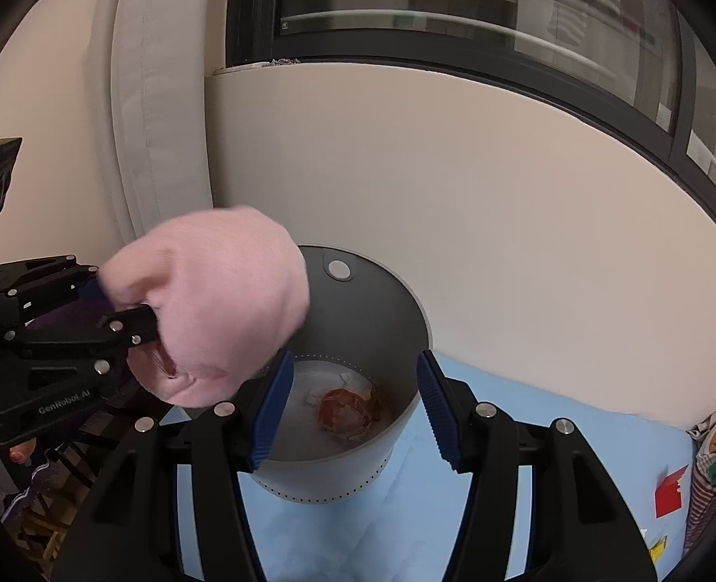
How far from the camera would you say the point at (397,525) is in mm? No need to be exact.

~302 mm

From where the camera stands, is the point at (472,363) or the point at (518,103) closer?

The point at (518,103)

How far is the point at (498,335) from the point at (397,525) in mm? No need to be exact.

~357 mm

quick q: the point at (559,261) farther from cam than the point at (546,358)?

No

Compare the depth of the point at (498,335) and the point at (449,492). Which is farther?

The point at (498,335)

